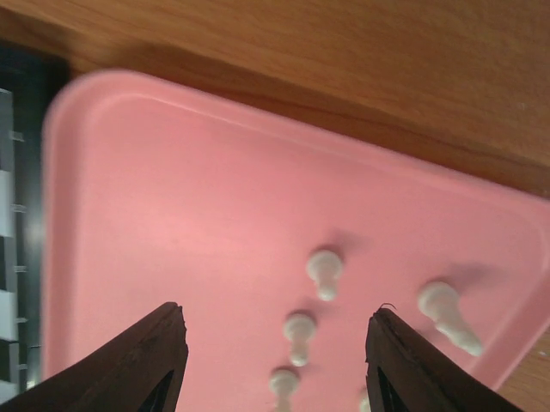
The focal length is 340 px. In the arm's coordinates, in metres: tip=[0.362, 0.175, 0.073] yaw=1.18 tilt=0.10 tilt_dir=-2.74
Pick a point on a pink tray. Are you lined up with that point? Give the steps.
Pink tray: at (192, 197)
Where the gripper would land: (289, 233)
Offset right in the picture ≈ -0.042 m
Offset up in the picture ≈ 0.016 m
Picture right, in the arm's axes = (cos(yaw), sin(yaw)) = (cos(1.18), sin(1.18)) = (0.381, 0.925)
Picture up, in the arm's axes = (-sin(yaw), cos(yaw)) = (-0.925, 0.381)
Move = offset right × picture right + offset up × picture up = -0.042 × (0.381, 0.925) + 0.016 × (-0.925, 0.381) = (-0.031, -0.033) m
Goal = tip + move = (0.362, 0.175) + (-0.031, -0.033) = (0.331, 0.142) m
Distance to move = √((-0.031)² + (-0.033)²) = 0.045 m
Lined up (within 0.02 m)? 0.045 ≥ 0.02, so no
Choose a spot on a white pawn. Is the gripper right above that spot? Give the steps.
White pawn: at (438, 298)
Where the gripper would land: (289, 233)
Offset right in the picture ≈ 0.069 m
Offset up in the picture ≈ -0.028 m
Picture right, in the arm's axes = (cos(yaw), sin(yaw)) = (cos(1.18), sin(1.18)) = (0.381, 0.925)
Picture up, in the arm's axes = (-sin(yaw), cos(yaw)) = (-0.925, 0.381)
Move = offset right × picture right + offset up × picture up = 0.069 × (0.381, 0.925) + (-0.028) × (-0.925, 0.381) = (0.052, 0.053) m
Goal = tip + move = (0.362, 0.175) + (0.052, 0.053) = (0.414, 0.228) m
Distance to move = √(0.052² + 0.053²) = 0.074 m
Lined up (within 0.02 m)? 0.074 ≥ 0.02, so no
